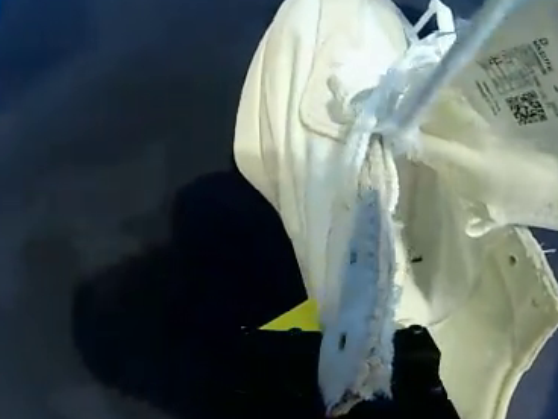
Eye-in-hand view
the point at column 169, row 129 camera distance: 23.3 cm.
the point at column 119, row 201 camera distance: 22.3 cm.
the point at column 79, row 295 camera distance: 20.9 cm.
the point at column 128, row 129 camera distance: 23.0 cm.
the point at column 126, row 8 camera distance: 24.2 cm.
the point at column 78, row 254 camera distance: 21.4 cm.
